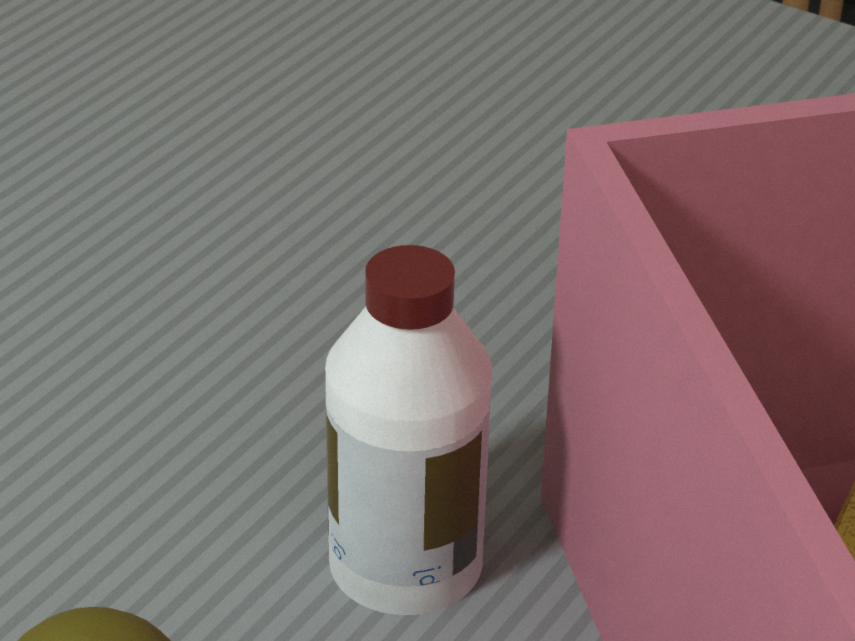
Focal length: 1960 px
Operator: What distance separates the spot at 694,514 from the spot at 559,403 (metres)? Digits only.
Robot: 0.139
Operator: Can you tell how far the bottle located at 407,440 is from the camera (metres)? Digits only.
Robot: 0.664
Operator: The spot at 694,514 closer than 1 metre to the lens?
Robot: Yes
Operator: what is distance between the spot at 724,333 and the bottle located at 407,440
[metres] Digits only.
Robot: 0.135
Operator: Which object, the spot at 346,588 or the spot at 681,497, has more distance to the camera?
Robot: spot at 346,588
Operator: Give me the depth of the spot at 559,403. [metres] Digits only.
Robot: 0.720
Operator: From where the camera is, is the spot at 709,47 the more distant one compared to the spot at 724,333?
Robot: Yes
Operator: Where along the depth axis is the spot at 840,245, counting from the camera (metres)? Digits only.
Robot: 0.711
